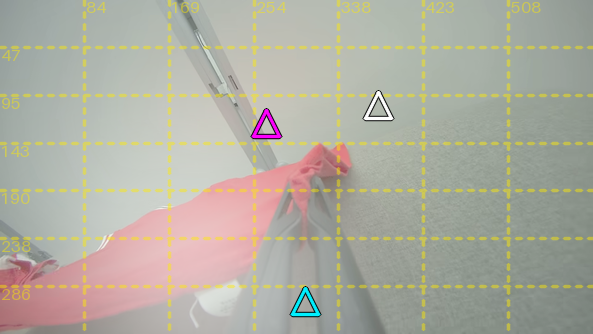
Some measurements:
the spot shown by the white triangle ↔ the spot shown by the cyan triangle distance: 21 in
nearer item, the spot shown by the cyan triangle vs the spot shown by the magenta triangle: the spot shown by the cyan triangle
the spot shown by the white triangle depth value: 23 in
